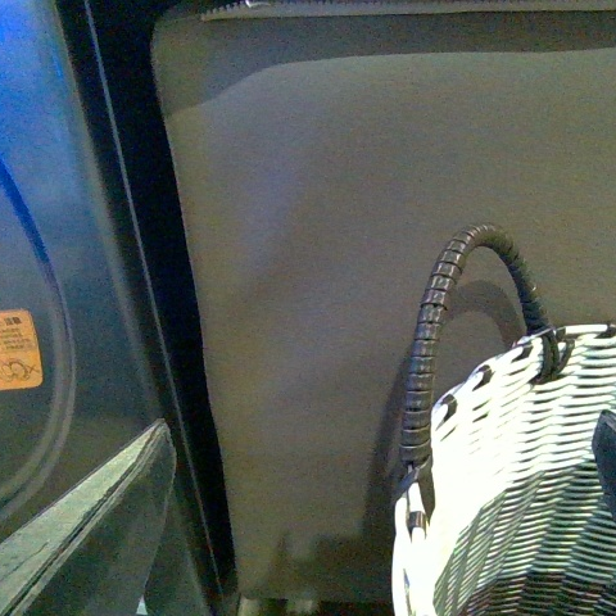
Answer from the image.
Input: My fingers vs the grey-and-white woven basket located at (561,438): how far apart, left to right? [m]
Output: 0.144 m right, approximately.
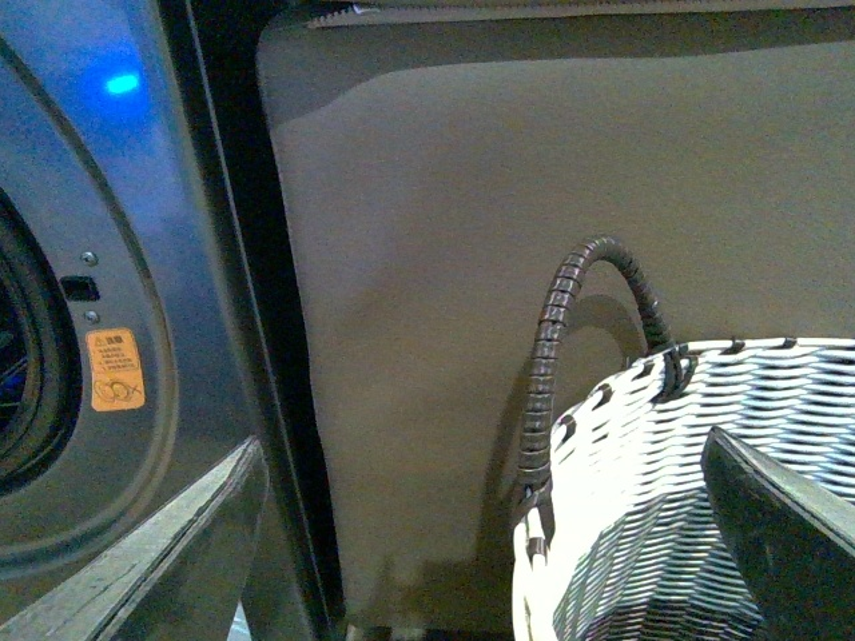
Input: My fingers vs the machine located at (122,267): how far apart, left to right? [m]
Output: 0.178 m left, approximately.
